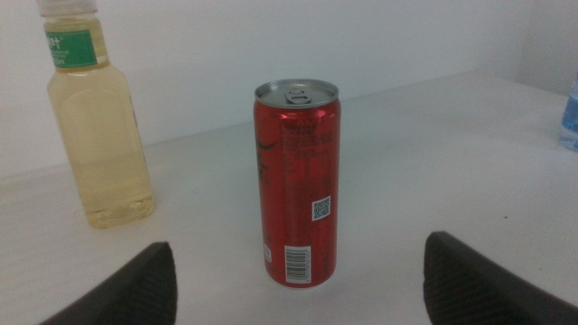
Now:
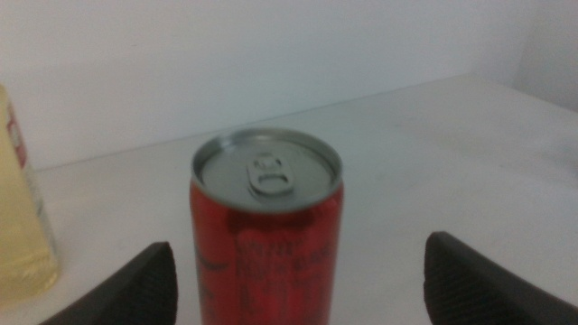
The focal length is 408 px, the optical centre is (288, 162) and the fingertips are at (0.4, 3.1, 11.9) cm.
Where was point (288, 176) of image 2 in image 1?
[307, 96]
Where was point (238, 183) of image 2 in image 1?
[280, 100]
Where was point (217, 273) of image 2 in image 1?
[269, 150]
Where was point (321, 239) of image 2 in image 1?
[327, 128]
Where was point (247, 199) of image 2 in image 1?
[285, 104]
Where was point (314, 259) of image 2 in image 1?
[324, 140]
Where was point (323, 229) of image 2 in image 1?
[328, 122]
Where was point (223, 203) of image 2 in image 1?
[271, 105]
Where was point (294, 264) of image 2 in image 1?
[312, 141]
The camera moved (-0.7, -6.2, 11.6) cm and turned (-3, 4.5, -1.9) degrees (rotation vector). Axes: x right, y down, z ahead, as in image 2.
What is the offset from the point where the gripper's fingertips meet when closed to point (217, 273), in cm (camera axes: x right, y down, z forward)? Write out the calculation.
In image 1: (269, 150)
Lens distortion: small
Corrected for the turn = (269, 150) rotated by (3, -4.5, 1.9) degrees = (237, 127)
Parallax in y = 127 − 273 = -146 px
Pixels from centre = 127 − 162 = -35 px
Depth = (focal length × move down − pixels from centre × move ahead) ÷ parallax = (408 × (-6.2) − (-35) × 11.6) ÷ (-146) = (-2529.6 − (-406)) ÷ (-146) = -2123.6 ÷ (-146) = 14.5 cm
Right of the camera = (x − centre x) × depth ÷ focal length = (217 − 288) × 14.5 ÷ 408 = -2.5 cm
Down from the camera = (y − centre y) × depth ÷ focal length = (273 − 162) × 14.5 ÷ 408 = 3.9 cm
Offset = (right, down, depth) − fingertips = (-2.5, 3.9, 14.5) − (0.4, 3.1, 11.9) = (-2.9, 0.8, 2.6) cm
Is that point where the fingertips would close? no
